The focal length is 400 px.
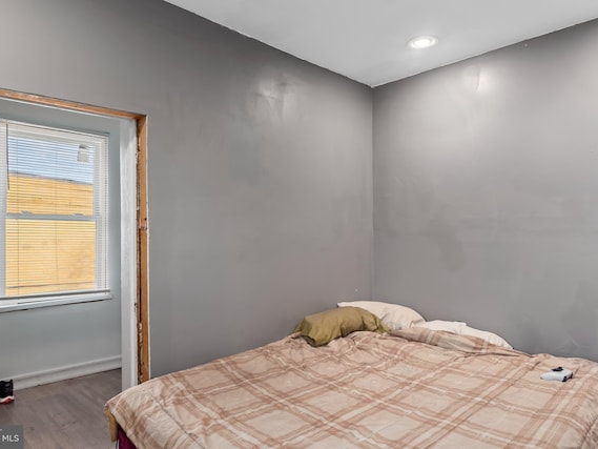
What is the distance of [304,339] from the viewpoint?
275cm

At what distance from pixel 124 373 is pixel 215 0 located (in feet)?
7.03

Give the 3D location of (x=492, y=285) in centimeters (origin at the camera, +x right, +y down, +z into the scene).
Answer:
(136, 43, 285)

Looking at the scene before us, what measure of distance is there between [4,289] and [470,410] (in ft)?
12.7

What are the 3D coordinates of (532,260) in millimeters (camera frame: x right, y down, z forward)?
(1528, 234, 2669)

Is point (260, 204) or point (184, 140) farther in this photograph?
point (260, 204)

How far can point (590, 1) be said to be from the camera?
2252 mm

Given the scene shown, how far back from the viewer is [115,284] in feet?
13.7

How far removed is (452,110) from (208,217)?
2.00 meters

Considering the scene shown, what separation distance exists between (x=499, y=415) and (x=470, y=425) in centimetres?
18

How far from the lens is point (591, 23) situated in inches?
96.7

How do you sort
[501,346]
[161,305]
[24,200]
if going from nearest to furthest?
[161,305] < [501,346] < [24,200]

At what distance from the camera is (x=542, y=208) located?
104 inches

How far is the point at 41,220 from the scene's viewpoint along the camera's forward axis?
3.75m

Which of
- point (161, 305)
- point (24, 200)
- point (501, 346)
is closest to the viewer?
point (161, 305)

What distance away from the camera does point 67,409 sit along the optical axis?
3.04m

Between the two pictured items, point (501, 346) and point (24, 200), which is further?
point (24, 200)

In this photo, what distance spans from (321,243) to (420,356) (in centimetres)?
109

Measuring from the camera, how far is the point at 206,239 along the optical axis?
94.2 inches

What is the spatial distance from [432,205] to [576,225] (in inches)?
37.3

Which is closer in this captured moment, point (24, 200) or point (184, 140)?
point (184, 140)

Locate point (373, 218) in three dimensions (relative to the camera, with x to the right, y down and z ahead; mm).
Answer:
(657, -56, 3553)

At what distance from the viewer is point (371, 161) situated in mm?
3558
